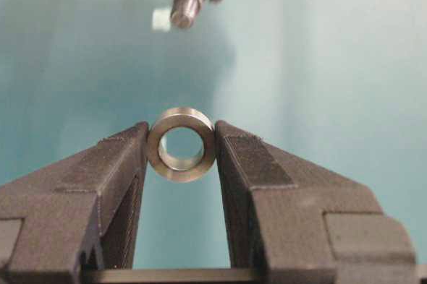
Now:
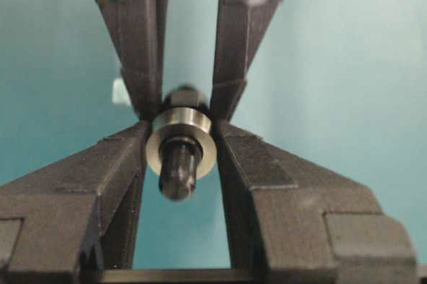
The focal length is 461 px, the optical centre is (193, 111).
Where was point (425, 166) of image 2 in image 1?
[400, 84]
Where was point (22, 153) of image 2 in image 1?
[75, 55]
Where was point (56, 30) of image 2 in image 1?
out of view
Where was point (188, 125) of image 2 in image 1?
moved
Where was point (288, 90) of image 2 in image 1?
[289, 22]
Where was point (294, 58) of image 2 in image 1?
out of view
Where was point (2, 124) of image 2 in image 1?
[59, 33]
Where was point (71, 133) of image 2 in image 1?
[114, 43]
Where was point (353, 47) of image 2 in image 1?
out of view
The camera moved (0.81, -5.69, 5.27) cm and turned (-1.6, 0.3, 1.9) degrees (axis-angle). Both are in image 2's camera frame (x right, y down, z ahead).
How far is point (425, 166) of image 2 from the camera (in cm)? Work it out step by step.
Same point in image 1: (400, 84)
Lens distortion: small
Without the rotation = (400, 84) rotated by (1.6, -0.3, -1.9) degrees = (396, 64)
Disparity in y = 64 - 166 = -102 px
Pixels from centre = 64 - 111 = -47 px
Depth = (focal length * move down - pixels from centre * move ahead) / disparity = (461 * (-5.69) - (-47) * 5.27) / (-102) = (-2623.09 - (-247.69)) / (-102) = -2375.4 / (-102) = 23.3 cm
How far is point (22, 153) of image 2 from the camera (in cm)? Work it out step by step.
Same point in image 1: (75, 55)
Lens distortion: small
Without the rotation = (75, 55) rotated by (1.6, -0.3, -1.9) degrees = (70, 46)
Disparity in y = 46 - 153 = -107 px
Pixels from centre = 46 - 111 = -65 px
Depth = (focal length * move down - pixels from centre * move ahead) / disparity = (461 * (-5.69) - (-65) * 5.27) / (-107) = (-2623.09 - (-342.55)) / (-107) = -2280.54 / (-107) = 21.3 cm
